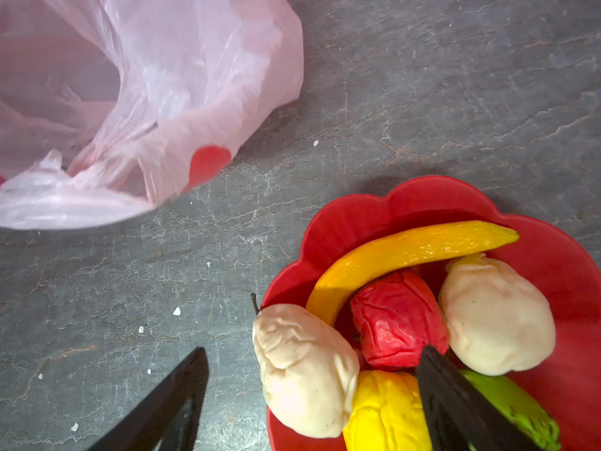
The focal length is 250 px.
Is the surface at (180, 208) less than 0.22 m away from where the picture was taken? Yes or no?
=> No
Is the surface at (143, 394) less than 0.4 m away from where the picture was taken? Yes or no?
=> Yes
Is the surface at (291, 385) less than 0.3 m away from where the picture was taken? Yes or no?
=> Yes
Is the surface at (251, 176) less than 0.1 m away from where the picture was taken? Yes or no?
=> No
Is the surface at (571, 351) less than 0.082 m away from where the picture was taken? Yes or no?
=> No
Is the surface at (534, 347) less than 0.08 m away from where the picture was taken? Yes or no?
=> No
